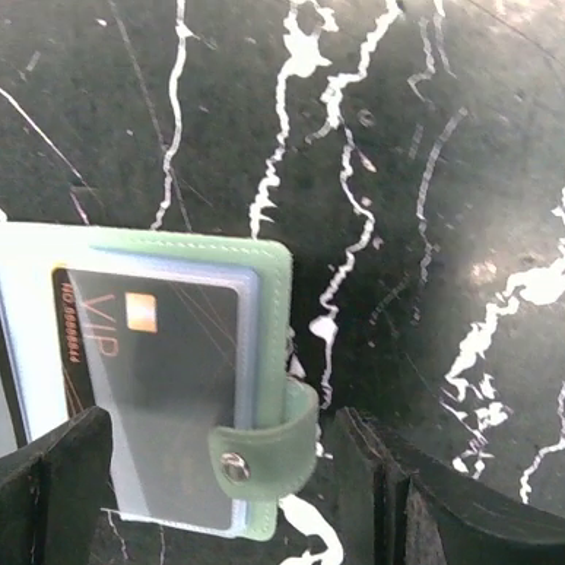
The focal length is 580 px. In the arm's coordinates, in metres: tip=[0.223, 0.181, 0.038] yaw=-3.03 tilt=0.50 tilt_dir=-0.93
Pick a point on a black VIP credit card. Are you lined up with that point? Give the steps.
Black VIP credit card: pixel (158, 340)
Going straight down, the gripper lands at: (239, 384)
Offset right in the image ≈ -0.023 m
Offset up in the image ≈ 0.012 m
Image right, in the arm's axes = (cos(yaw), sin(yaw)) = (cos(-3.03), sin(-3.03)) = (-0.994, -0.111)
Image up, in the arm's axes = (-sin(yaw), cos(yaw)) = (0.111, -0.994)
Move = offset right · image right + offset up · image up = -0.023 · (-0.994, -0.111) + 0.012 · (0.111, -0.994) = (0.024, -0.009) m
New position = tip + move = (0.223, 0.181) + (0.024, -0.009) = (0.247, 0.172) m
Distance to move = √(0.024² + (-0.009)²) = 0.026 m
Lined up (within 0.02 m)? 0.026 ≥ 0.02, so no
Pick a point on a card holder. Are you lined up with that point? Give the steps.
Card holder: pixel (262, 463)
Going straight down, the gripper lands at: (239, 384)
Offset right in the image ≈ 0.010 m
Offset up in the image ≈ -0.017 m
Image right, in the arm's axes = (cos(yaw), sin(yaw)) = (cos(-3.03), sin(-3.03)) = (-0.994, -0.111)
Image up, in the arm's axes = (-sin(yaw), cos(yaw)) = (0.111, -0.994)
Move = offset right · image right + offset up · image up = 0.010 · (-0.994, -0.111) + (-0.017) · (0.111, -0.994) = (-0.012, 0.016) m
New position = tip + move = (0.223, 0.181) + (-0.012, 0.016) = (0.211, 0.197) m
Distance to move = √((-0.012)² + 0.016²) = 0.02000 m
Lined up (within 0.02 m)? 0.02000 ≥ 0.02, so no
